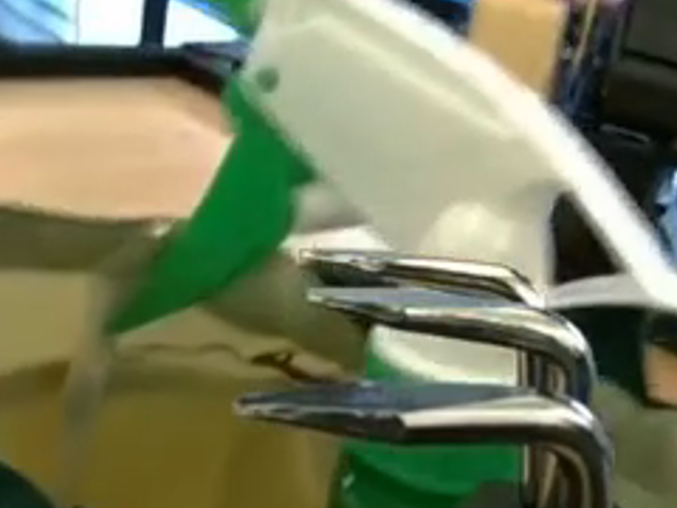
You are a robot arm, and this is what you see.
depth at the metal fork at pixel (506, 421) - 7.9 centimetres
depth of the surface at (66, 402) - 15.5 centimetres
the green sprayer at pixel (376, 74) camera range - 12.0 centimetres
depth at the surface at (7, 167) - 52.8 centimetres
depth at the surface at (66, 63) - 69.0 centimetres
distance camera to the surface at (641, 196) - 51.1 centimetres
